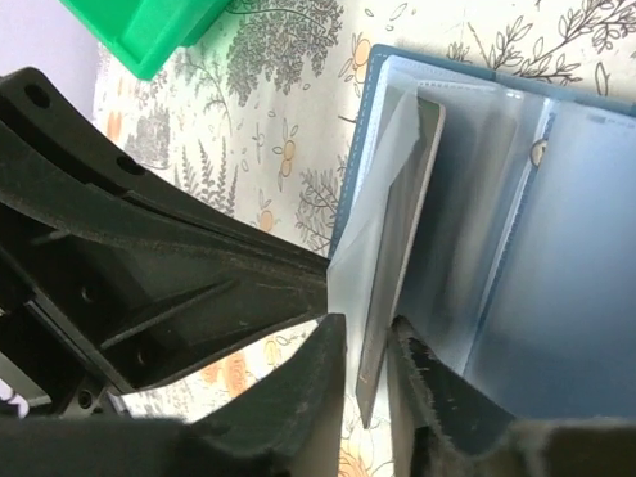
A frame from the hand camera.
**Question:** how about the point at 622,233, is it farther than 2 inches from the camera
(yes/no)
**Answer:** yes

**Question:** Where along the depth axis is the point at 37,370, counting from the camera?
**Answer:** 18.0 centimetres.

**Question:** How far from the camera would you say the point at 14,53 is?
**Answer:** Depth: 69.1 centimetres.

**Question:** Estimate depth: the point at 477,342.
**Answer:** About 14.5 centimetres from the camera.

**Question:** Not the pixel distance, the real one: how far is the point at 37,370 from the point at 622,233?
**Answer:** Roughly 17.1 centimetres in a straight line.

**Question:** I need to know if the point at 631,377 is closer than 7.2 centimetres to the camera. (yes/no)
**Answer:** no

